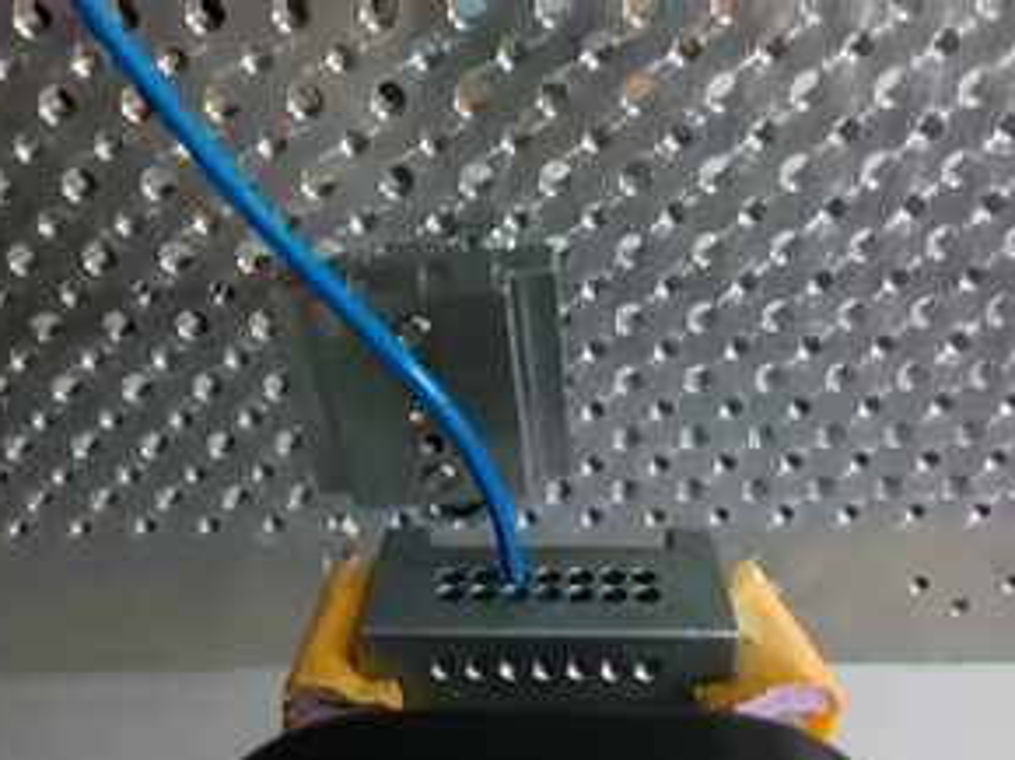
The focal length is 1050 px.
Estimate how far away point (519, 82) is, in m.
0.252
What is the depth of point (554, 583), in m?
0.130
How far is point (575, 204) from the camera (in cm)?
27.0
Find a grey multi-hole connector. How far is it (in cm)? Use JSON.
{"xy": [614, 635], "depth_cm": 12.1}
